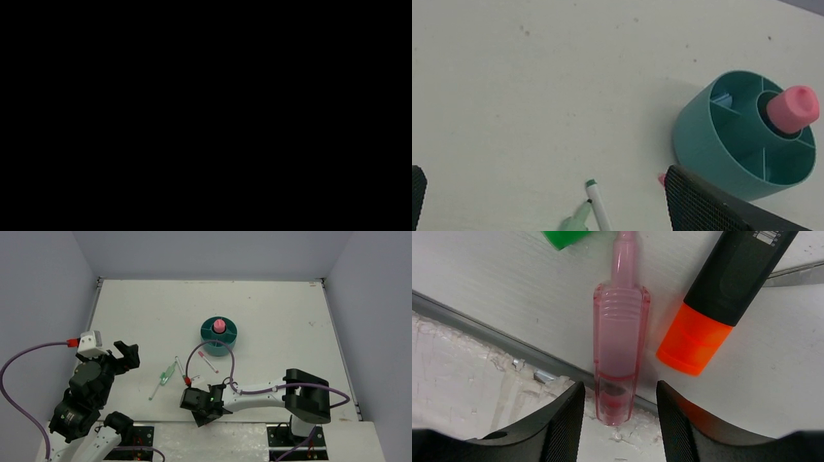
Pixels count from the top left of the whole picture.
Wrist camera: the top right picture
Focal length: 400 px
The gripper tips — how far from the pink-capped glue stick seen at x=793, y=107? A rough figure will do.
approx 35 cm
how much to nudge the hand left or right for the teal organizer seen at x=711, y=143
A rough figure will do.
Looks like 17 cm to the right.
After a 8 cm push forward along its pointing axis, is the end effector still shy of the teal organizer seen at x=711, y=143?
Yes
